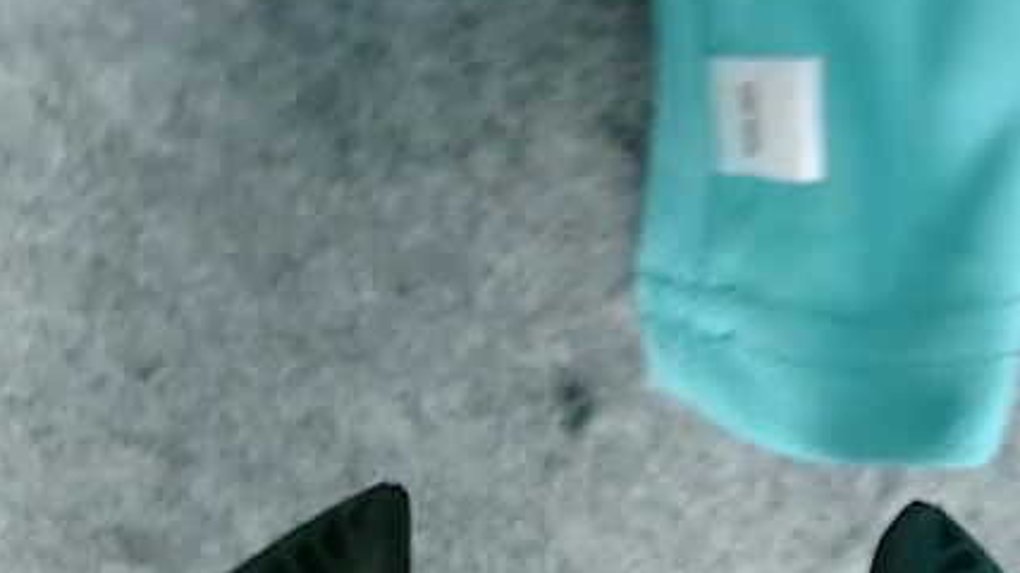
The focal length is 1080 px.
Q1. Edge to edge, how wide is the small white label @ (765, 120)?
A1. About 1.6 cm across.

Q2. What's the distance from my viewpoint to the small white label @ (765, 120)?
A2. About 15.5 cm from the camera.

